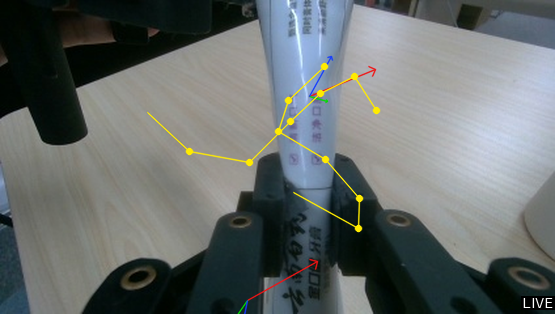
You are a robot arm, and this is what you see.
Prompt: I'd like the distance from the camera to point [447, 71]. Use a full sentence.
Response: The scene depth at point [447, 71] is 349 mm.

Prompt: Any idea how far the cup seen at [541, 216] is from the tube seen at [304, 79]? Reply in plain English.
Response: Straight-line distance, the cup seen at [541, 216] to the tube seen at [304, 79]: 210 mm.

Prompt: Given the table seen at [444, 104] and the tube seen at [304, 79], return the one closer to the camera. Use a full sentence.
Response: In the depth comparison of the table seen at [444, 104] and the tube seen at [304, 79], the closer one is the tube.

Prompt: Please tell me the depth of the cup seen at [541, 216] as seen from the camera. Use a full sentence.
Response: The camera's distance to the cup seen at [541, 216] comes out to 187 mm.

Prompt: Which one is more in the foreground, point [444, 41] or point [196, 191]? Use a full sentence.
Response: Of point [444, 41] and point [196, 191], the one in front from the camera's view is point [196, 191].

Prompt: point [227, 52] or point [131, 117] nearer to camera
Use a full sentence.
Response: Point [227, 52] and point [131, 117] differ in depth, and the closer of them is point [131, 117].

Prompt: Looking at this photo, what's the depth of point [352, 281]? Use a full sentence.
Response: The z-distance from the camera to point [352, 281] is 181 mm.

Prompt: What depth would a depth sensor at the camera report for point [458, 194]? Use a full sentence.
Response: Along the camera's viewing axis, point [458, 194] is 222 mm out.

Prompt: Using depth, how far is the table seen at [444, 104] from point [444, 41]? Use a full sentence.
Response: The Euclidean distance from the table seen at [444, 104] to point [444, 41] measures 164 mm.

